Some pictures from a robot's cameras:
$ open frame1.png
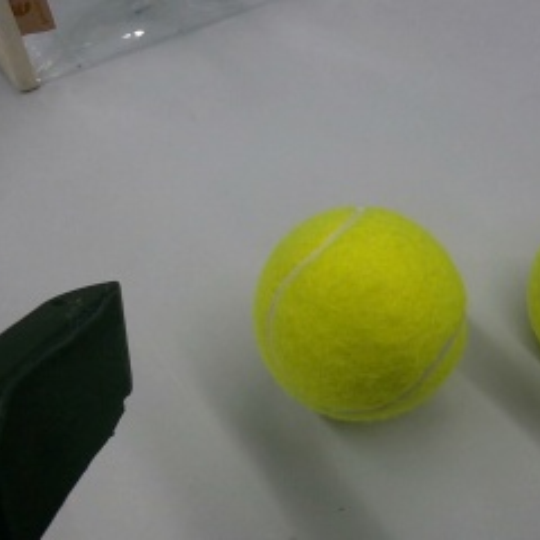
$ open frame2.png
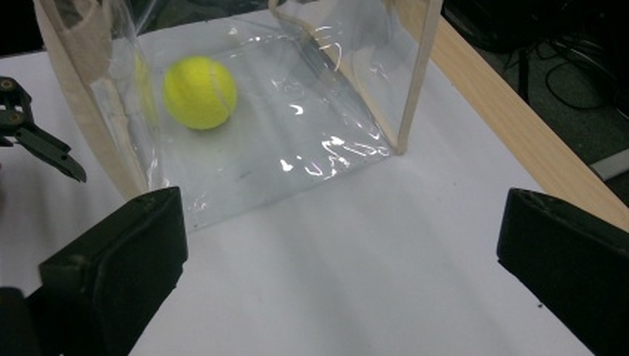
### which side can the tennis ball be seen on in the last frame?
left

